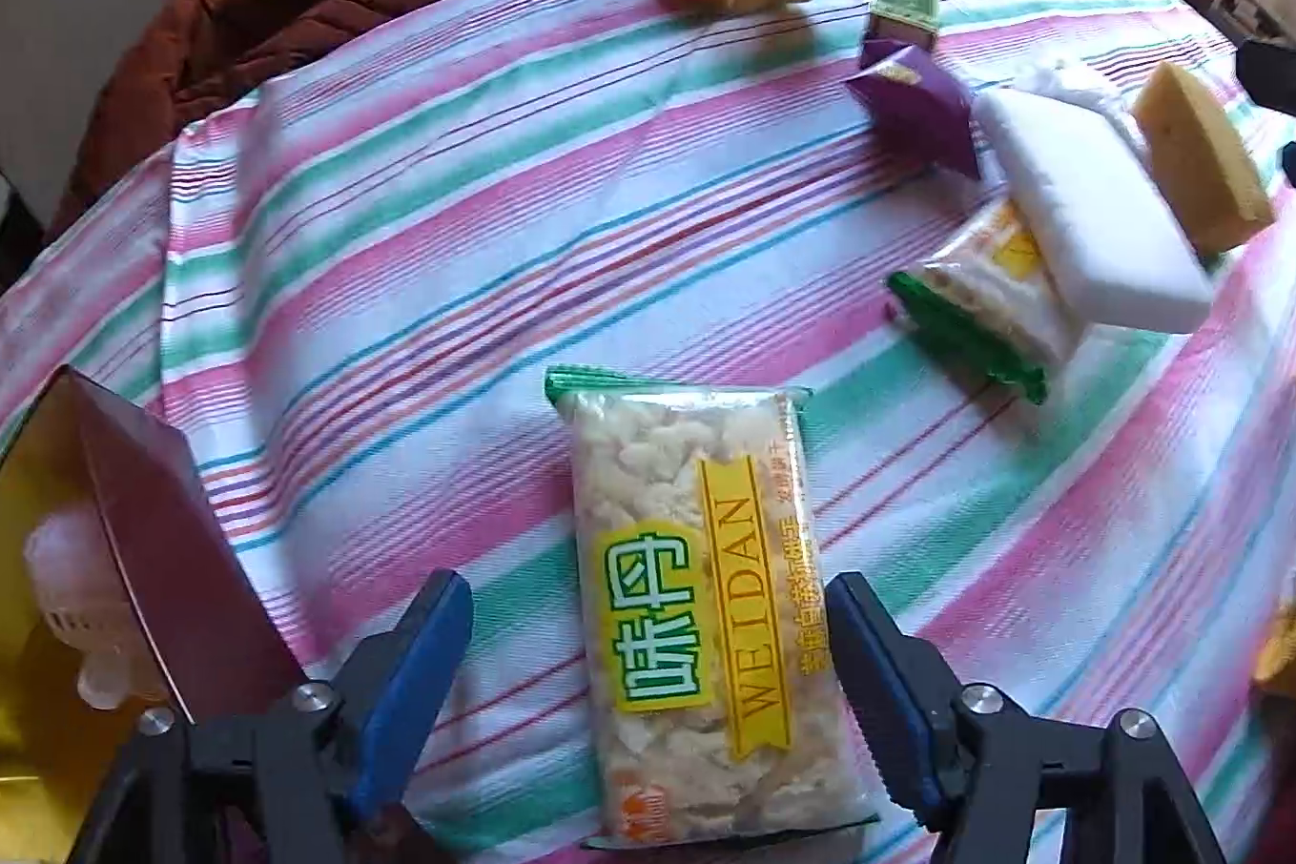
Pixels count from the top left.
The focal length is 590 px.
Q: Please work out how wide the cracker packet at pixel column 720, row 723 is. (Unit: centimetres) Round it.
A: 5cm
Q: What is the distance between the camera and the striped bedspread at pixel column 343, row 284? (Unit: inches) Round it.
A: 7in
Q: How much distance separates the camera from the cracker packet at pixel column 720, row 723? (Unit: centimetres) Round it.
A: 10cm
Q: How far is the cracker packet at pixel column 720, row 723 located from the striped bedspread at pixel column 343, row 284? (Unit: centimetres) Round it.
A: 17cm
